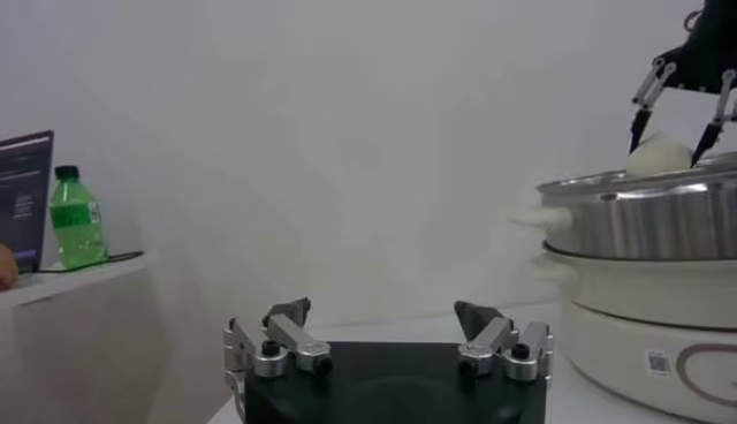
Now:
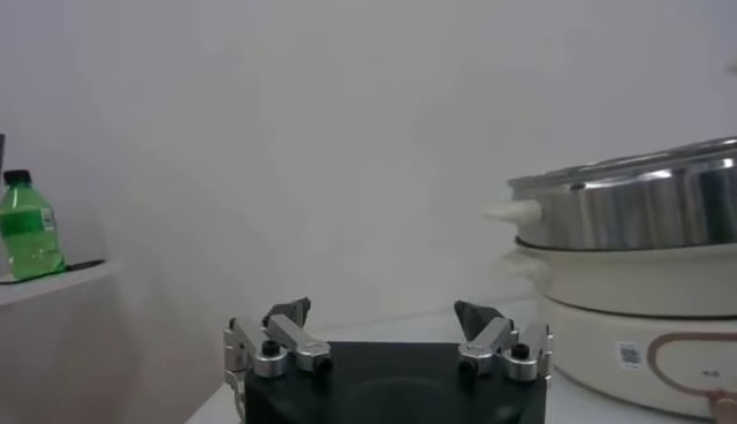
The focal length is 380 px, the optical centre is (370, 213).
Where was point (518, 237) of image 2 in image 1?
[546, 242]
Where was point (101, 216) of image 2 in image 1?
[138, 209]
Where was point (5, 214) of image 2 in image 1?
[55, 207]
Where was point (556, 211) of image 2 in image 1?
[587, 219]
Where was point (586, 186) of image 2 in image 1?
[618, 196]
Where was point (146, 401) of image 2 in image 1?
[177, 387]
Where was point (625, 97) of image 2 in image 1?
[657, 103]
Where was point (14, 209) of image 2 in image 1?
[64, 202]
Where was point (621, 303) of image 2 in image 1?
[650, 312]
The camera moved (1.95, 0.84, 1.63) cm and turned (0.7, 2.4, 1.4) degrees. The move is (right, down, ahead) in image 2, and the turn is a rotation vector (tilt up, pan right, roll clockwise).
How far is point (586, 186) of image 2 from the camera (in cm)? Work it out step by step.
In image 1: (618, 196)
Lens distortion: small
Corrected for the turn = (618, 196) rotated by (-0.7, -2.4, -1.4) degrees = (595, 195)
Disparity in x = 595 - 586 = 9 px, too small to triangulate
Depth by eye ≈ 34.2 cm
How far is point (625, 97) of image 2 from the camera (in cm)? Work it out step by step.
In image 1: (657, 103)
Lens distortion: small
Corrected for the turn = (657, 103) rotated by (-0.7, -2.4, -1.4) degrees = (629, 105)
Disparity in y = 105 - 97 = 8 px, too small to triangulate
Depth by eye ≈ 61.7 cm
